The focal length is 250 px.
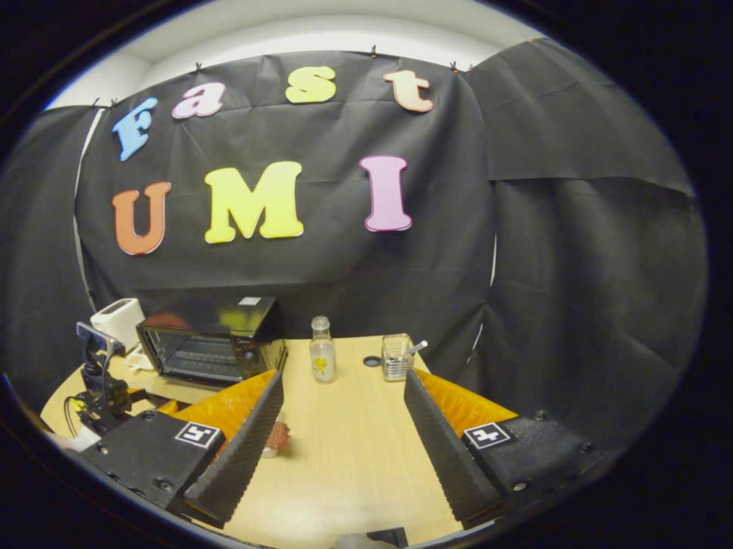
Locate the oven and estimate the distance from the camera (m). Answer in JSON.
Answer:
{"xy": [205, 342], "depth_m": 0.556}

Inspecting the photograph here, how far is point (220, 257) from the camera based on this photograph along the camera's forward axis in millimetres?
747

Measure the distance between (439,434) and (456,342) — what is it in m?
1.012

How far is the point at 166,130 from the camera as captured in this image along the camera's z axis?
557mm

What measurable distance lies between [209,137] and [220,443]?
1007 millimetres

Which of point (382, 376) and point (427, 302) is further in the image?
point (427, 302)

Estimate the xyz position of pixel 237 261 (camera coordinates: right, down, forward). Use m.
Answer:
(-0.447, -0.056, 0.764)

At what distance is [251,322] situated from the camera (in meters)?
0.477

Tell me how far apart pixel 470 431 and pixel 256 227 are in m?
0.843

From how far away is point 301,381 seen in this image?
0.530 meters

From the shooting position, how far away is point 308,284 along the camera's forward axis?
826mm

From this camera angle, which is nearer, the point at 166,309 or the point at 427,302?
the point at 166,309

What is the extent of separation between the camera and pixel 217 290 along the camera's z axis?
2.455 feet

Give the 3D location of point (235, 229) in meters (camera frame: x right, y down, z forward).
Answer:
(-0.447, -0.183, 0.746)

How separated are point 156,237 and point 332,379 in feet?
2.848

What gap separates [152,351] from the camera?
1.302ft

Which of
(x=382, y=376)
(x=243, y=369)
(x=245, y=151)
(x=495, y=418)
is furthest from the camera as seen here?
(x=245, y=151)

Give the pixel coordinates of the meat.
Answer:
(276, 436)

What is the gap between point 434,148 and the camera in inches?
31.45
